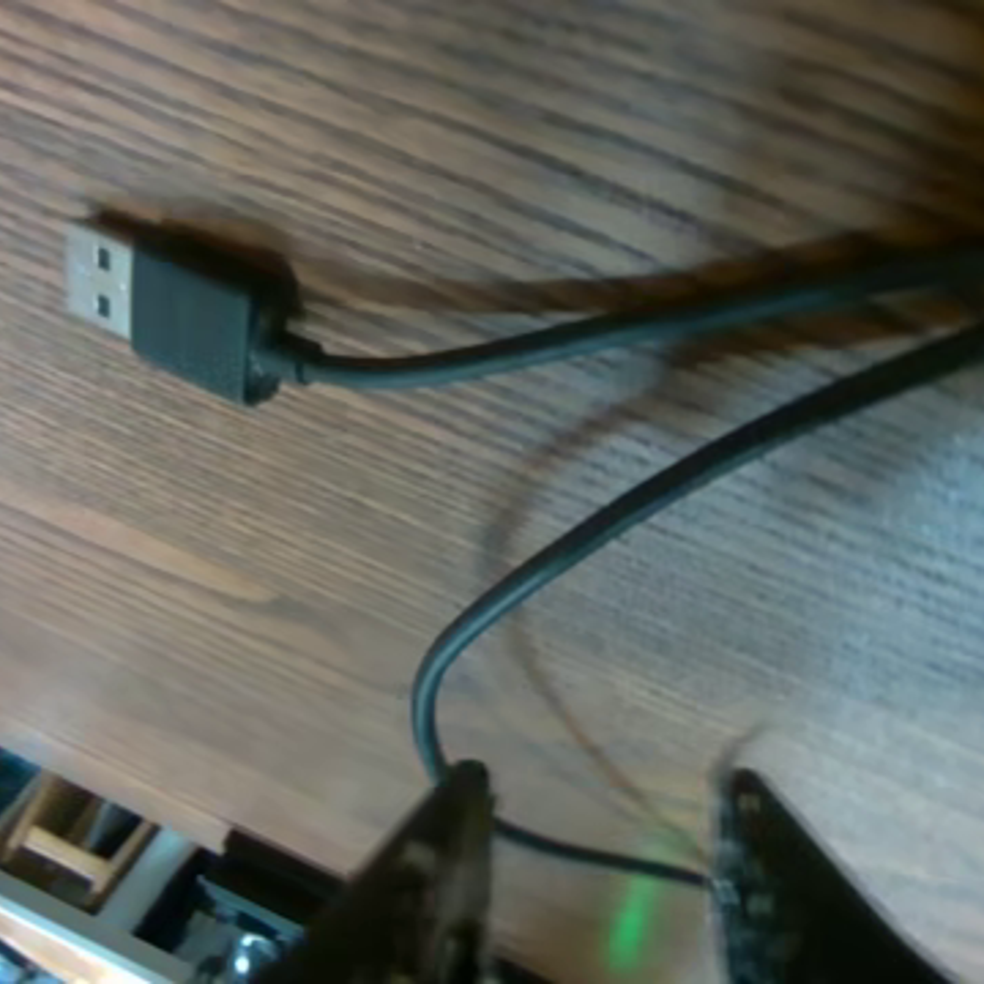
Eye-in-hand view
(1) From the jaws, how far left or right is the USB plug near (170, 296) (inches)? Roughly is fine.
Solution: Left by 2 in.
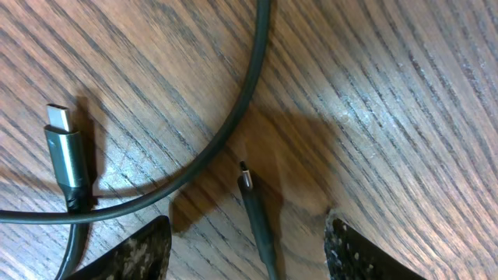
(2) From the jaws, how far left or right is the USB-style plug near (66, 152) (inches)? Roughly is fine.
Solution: Left by 2 in.
